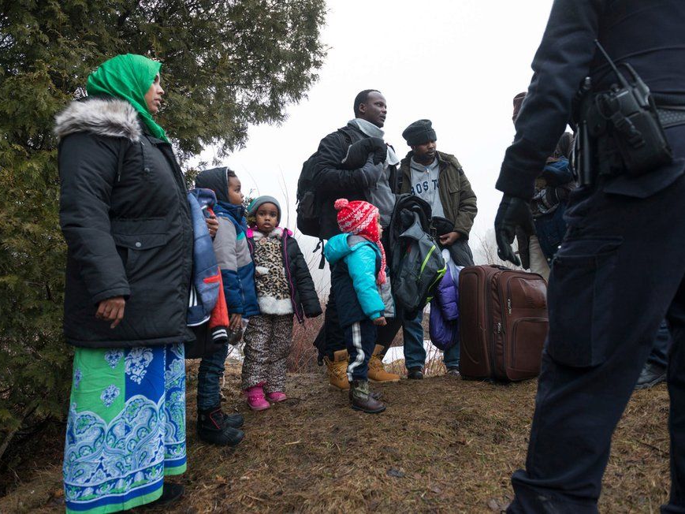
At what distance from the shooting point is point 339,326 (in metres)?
3.56

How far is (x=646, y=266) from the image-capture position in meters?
1.35

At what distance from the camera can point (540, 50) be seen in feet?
5.01

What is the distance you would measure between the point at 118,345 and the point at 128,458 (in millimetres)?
463

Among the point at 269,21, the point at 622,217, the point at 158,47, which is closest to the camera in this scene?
the point at 622,217

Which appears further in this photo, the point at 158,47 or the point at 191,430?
the point at 158,47

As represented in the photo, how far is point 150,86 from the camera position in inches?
93.4

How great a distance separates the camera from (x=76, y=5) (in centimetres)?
379

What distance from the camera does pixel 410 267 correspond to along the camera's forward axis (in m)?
3.59

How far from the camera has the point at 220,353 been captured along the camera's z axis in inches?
118

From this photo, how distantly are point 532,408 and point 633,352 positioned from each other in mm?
1863

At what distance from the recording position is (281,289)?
139 inches

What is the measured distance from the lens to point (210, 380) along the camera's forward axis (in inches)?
116

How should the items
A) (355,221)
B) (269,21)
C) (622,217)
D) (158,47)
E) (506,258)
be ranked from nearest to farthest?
(622,217) → (506,258) → (355,221) → (158,47) → (269,21)

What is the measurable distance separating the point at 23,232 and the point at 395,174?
106 inches

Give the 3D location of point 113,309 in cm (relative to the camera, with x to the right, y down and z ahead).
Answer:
(-88, 20, 192)

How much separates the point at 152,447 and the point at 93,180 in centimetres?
114

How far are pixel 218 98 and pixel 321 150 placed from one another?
1.53 m

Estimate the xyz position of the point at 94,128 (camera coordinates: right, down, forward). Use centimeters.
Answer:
(-103, -53, 207)

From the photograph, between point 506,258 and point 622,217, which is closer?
point 622,217

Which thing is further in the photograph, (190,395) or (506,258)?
(190,395)

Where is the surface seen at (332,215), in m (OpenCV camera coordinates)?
(-0.08, -0.31, 3.76)

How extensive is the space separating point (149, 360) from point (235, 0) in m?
4.36
